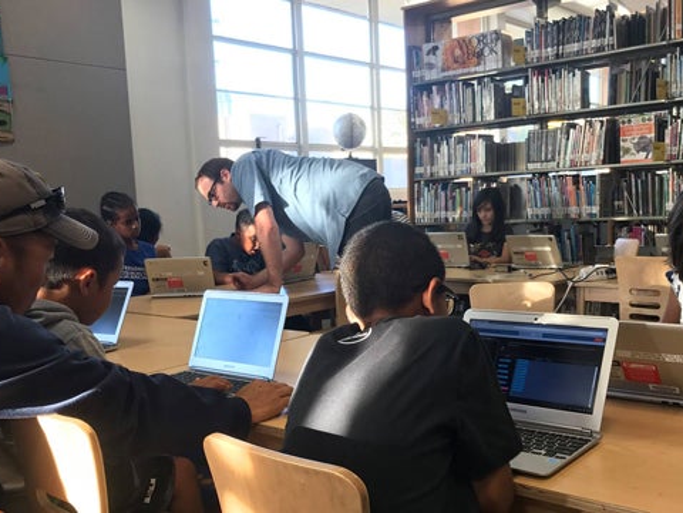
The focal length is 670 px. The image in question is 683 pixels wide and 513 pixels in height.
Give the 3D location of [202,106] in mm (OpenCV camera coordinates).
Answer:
(-1395, -1513, 6844)

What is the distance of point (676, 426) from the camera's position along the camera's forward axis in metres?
1.33

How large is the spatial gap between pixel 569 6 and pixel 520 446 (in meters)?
6.06

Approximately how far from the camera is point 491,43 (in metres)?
5.27

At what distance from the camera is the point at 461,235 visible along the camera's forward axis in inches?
174

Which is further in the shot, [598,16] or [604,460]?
[598,16]

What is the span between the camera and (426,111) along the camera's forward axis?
572 cm

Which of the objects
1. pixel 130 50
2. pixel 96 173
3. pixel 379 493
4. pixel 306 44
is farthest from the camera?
pixel 306 44

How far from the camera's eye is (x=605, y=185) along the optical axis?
15.8 ft

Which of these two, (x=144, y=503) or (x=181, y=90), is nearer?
(x=144, y=503)

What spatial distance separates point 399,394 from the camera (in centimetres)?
110

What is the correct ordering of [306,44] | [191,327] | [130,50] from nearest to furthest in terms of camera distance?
[191,327]
[130,50]
[306,44]

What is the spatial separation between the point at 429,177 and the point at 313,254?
2.00m

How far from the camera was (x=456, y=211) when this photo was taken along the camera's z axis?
563 centimetres

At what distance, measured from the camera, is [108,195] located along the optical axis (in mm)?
3791

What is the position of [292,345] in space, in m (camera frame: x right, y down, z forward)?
(-0.17, 0.31, 2.38)

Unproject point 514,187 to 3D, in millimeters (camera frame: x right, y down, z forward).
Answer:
(1377, -550, 5317)

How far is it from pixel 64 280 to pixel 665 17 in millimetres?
4289

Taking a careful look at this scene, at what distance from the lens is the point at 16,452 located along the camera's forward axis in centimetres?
143

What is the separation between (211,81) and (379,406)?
6273mm

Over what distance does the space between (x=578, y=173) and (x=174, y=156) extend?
3.81 m

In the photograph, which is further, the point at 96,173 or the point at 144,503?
the point at 96,173

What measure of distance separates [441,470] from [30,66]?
12.6 feet
